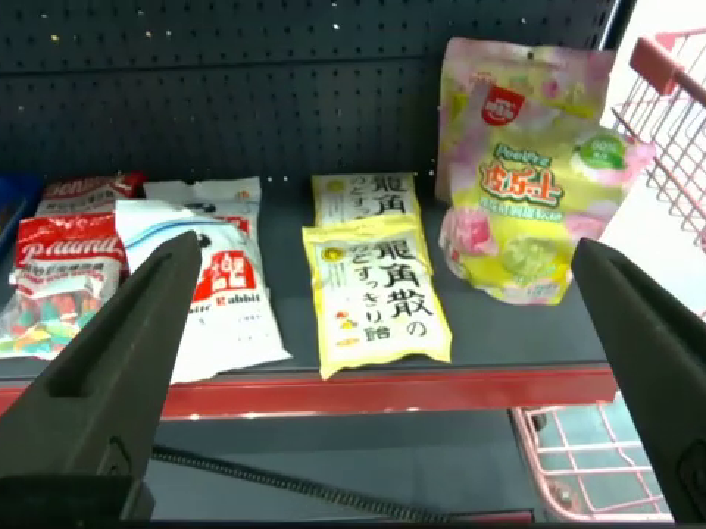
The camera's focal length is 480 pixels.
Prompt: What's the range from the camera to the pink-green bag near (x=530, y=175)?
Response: About 41.3 cm.

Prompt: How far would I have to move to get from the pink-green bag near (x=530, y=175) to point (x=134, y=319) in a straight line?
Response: About 38.3 cm.

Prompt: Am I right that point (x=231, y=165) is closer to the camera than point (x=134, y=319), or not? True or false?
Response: False

